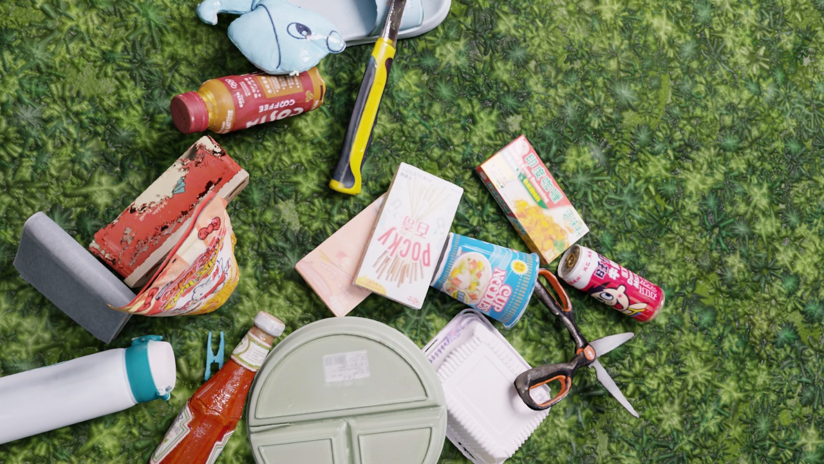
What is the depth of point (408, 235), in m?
0.690
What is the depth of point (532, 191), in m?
0.761
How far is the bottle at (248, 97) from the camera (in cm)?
65.1
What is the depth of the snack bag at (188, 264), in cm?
58.2
